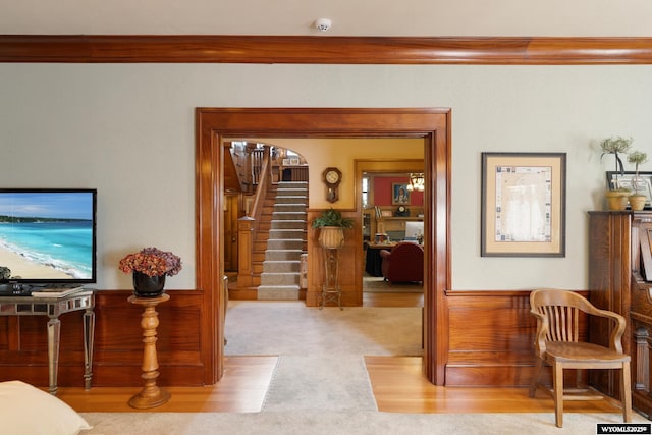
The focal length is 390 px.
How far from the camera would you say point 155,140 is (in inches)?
127

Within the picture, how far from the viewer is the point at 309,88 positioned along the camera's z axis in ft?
10.7

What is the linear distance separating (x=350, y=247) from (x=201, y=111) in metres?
3.77

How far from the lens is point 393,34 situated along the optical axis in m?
3.06

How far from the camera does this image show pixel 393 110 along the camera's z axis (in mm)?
3238

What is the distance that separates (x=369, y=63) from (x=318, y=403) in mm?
2699

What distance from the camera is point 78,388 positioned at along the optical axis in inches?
125

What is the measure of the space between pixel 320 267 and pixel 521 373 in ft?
12.0

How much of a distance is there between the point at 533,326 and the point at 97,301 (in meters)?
3.56

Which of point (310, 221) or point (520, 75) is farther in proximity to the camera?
point (310, 221)

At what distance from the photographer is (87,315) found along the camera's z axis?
3.08 metres

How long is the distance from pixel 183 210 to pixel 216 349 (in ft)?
3.88

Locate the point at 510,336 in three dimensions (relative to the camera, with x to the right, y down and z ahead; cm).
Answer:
(151, 97, 323)

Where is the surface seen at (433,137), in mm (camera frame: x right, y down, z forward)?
(884, -662, 3248)

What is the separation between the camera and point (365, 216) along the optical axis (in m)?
11.8

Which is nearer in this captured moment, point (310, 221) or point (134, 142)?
point (134, 142)

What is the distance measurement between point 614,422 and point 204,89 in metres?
3.87

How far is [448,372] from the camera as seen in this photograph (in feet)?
10.6

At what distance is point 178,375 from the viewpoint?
10.5 feet

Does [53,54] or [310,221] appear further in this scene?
[310,221]

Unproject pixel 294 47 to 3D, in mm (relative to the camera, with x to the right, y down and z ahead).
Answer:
(-249, -1364, 3164)
